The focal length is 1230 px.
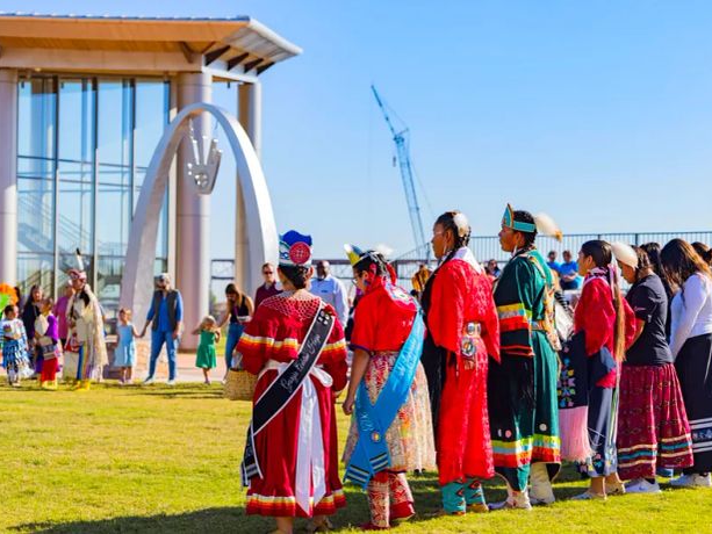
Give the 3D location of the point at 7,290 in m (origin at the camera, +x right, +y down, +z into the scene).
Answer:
(-5.51, 0.38, 19.37)

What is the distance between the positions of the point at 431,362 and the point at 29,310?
1300 cm

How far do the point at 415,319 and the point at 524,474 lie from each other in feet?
4.52

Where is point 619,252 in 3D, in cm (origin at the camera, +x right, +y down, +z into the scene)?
(201, -11, 939)

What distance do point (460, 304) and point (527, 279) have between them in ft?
2.33

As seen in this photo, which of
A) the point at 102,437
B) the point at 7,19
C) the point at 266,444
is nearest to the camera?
the point at 266,444

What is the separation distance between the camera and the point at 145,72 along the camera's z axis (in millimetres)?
30578

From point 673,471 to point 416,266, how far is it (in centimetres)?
1989

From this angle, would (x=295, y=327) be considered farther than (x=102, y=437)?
No

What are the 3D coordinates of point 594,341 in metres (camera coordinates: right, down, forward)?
(1.71, 0.54, 8.83)

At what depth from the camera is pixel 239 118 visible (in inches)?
1239

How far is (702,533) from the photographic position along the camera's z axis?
7.77 meters

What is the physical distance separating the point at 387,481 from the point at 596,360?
205cm

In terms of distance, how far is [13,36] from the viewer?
2798 cm

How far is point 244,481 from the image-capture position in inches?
296

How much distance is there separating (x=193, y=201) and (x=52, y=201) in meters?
4.55

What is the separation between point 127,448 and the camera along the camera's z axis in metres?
11.5

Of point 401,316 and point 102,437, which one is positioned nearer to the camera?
point 401,316

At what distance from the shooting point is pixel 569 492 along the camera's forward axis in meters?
9.37

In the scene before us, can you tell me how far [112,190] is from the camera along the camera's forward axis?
3249 centimetres

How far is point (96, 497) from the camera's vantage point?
29.4 feet

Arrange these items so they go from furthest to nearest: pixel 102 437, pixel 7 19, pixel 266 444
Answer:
pixel 7 19, pixel 102 437, pixel 266 444
